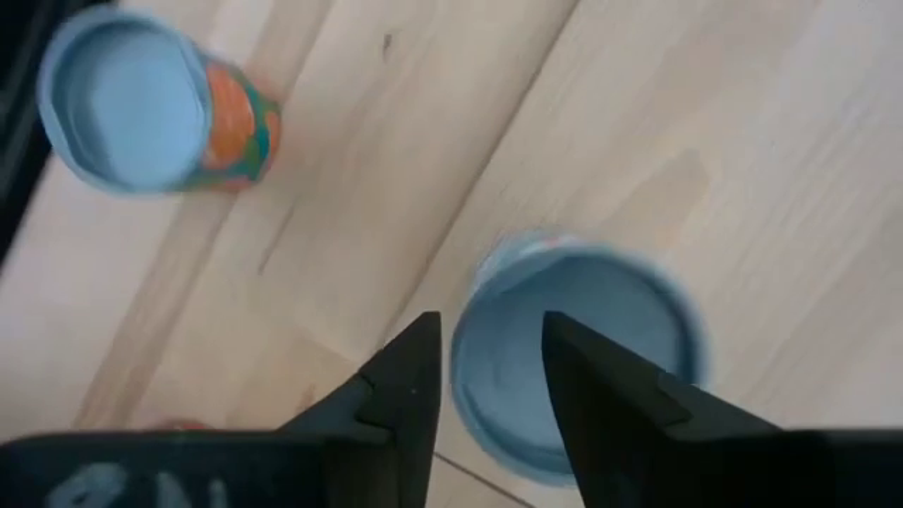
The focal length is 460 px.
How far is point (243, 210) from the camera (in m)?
0.222
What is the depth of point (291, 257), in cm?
22.3
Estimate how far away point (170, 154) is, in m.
0.163
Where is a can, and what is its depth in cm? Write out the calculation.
Position in the image: (161, 120)
Edges: (111, 190), (193, 44)
Apparent size = √((193 − 111)² + (190 − 44)²) = 167 px
True size ≈ 6.0 cm
Depth = focal length × true size / apparent size = 460 × 6.0 / 167 = 16.5 cm
